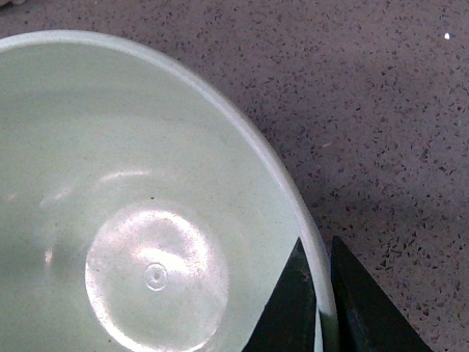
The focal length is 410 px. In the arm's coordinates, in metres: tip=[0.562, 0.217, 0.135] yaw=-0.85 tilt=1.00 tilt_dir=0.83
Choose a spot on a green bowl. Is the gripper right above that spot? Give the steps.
Green bowl: at (123, 219)
Where the gripper would land: (305, 247)
Error right in the picture ≈ -0.067 m
Error up in the picture ≈ 0.020 m
Picture right, in the arm's axes = (cos(yaw), sin(yaw)) = (cos(-0.85), sin(-0.85)) = (0.660, -0.751)
Picture up, in the arm's axes = (-sin(yaw), cos(yaw)) = (0.751, 0.660)
Move = error right × picture right + error up × picture up = -0.067 × (0.660, -0.751) + 0.020 × (0.751, 0.660) = (-0.029, 0.064) m
Goal = tip + move = (0.562, 0.217) + (-0.029, 0.064) = (0.533, 0.281) m
Distance to move = √((-0.029)² + 0.064²) = 0.070 m
Lined up (within 0.02 m)? 0.070 ≥ 0.02, so no
